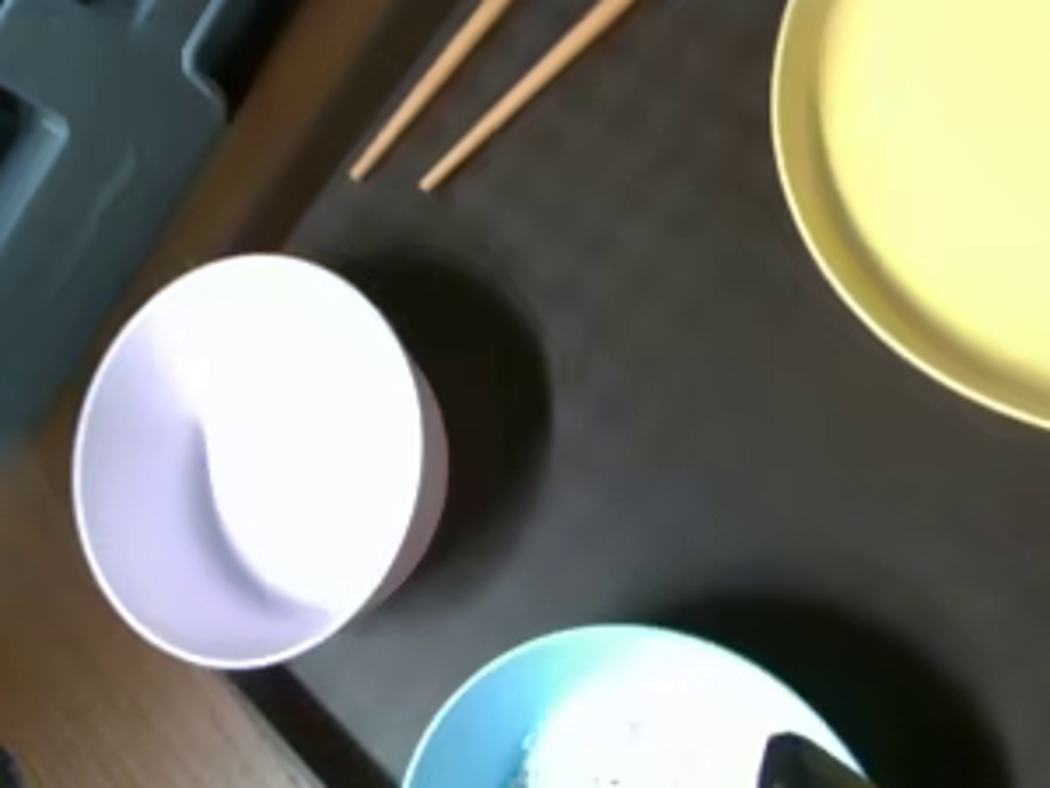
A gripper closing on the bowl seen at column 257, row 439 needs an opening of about twelve centimetres.
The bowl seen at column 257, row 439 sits thirty-seven centimetres from the camera.
